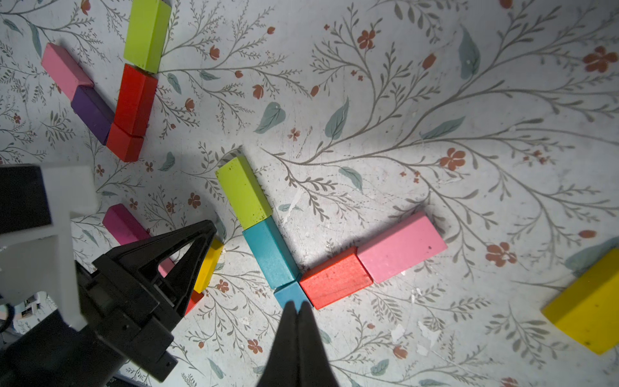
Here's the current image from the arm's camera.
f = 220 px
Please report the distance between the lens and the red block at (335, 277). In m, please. Close to 0.189 metres.
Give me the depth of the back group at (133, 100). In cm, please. The camera is 22.2 centimetres from the back group at (133, 100).
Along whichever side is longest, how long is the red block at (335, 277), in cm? I'd put the red block at (335, 277) at 5.8 centimetres.
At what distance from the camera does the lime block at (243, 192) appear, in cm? Estimated at 20.2 centimetres.
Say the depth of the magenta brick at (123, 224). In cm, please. Around 25.7 centimetres.
